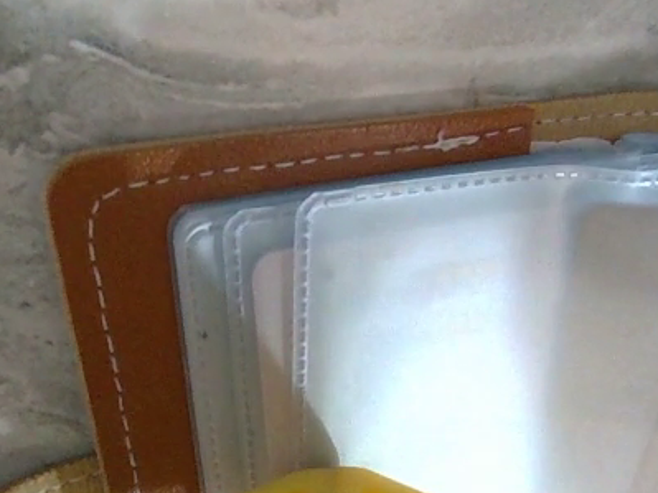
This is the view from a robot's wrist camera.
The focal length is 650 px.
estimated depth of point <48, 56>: 6.1cm
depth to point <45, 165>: 6.6cm
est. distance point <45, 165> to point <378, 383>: 4.8cm
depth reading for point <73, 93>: 6.4cm
